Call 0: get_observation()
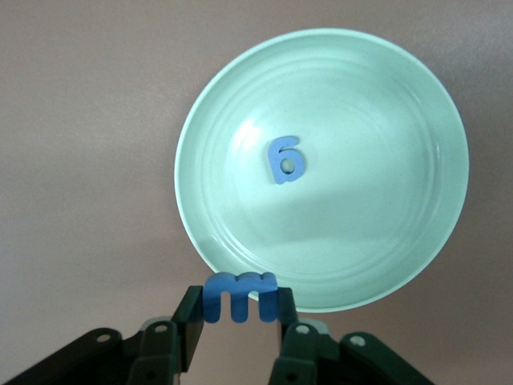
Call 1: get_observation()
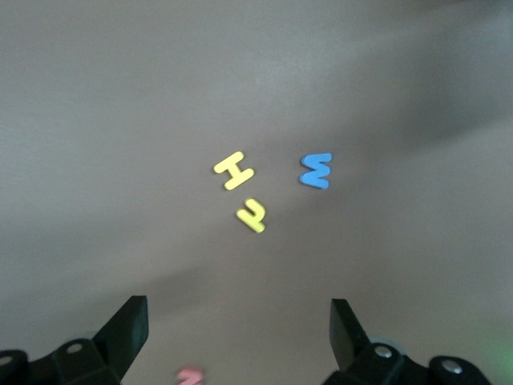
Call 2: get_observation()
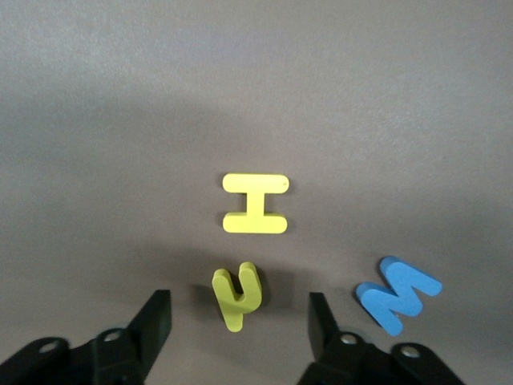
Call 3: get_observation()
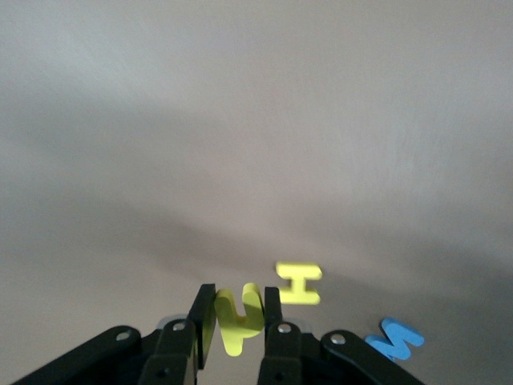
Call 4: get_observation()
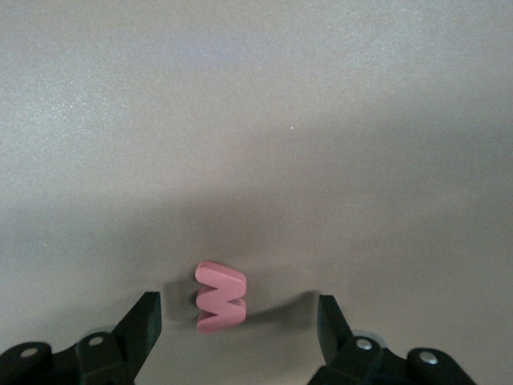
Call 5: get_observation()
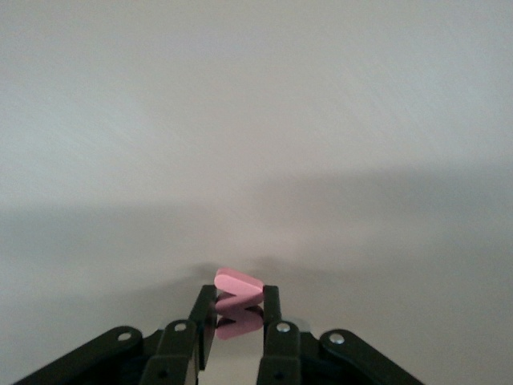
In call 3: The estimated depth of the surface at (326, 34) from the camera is 8 inches.
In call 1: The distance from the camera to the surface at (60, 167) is 11 inches.
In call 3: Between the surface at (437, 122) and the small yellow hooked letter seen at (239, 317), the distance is 7 inches.
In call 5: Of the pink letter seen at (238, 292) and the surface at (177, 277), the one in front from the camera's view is the pink letter seen at (238, 292).
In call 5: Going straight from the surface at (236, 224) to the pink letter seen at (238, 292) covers 2 inches.
